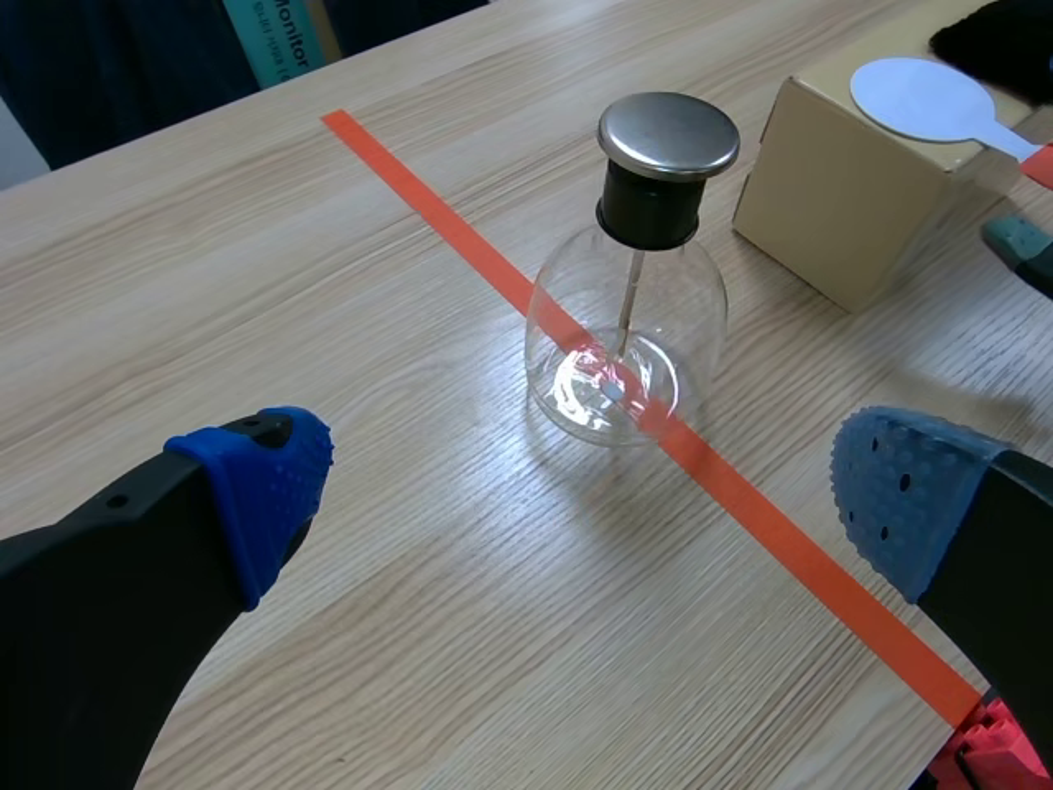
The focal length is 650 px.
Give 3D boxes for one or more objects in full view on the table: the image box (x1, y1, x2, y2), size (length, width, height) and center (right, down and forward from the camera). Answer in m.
1. glass bottle: [525, 92, 739, 446]; [0.083, 0.058, 0.154]; [0.044, -0.039, 0.281] m

